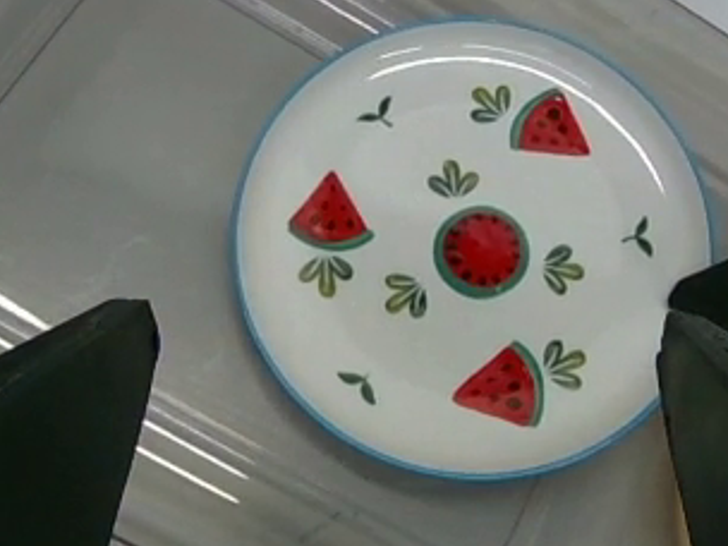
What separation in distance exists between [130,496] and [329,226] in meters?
0.14

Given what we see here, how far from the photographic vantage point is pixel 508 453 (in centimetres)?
39.7

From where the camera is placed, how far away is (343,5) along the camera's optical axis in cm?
45.6

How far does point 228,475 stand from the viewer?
39.4 cm

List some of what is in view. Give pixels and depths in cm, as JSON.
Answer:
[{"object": "plate", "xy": [472, 247], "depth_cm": 41.3}]

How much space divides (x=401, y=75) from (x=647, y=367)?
0.559 feet

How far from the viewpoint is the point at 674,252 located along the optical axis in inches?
16.47

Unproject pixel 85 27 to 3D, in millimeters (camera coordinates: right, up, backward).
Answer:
(-124, 110, -426)

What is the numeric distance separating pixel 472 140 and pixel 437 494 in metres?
0.16

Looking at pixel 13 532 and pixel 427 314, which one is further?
pixel 427 314

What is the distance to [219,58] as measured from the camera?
0.44m

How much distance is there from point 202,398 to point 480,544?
0.13 metres

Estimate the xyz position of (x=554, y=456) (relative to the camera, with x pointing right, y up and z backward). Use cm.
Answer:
(8.1, -7.7, -39.7)

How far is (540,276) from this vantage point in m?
0.41

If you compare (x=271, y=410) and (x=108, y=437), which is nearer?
(x=108, y=437)

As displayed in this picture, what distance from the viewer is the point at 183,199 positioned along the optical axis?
41.7cm

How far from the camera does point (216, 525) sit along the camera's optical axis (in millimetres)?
389
